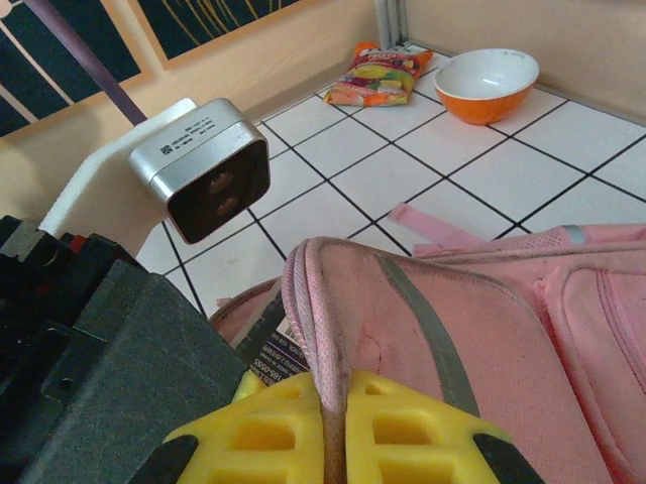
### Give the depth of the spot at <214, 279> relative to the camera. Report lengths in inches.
It's 16.9 in away.

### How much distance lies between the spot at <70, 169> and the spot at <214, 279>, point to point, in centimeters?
It's about 36.0 cm.

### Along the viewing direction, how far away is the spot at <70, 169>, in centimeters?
Approximately 60.8 cm.

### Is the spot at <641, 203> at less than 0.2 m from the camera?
no

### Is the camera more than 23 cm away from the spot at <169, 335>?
no

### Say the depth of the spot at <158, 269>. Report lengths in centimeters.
It's roughly 46.0 cm from the lens.

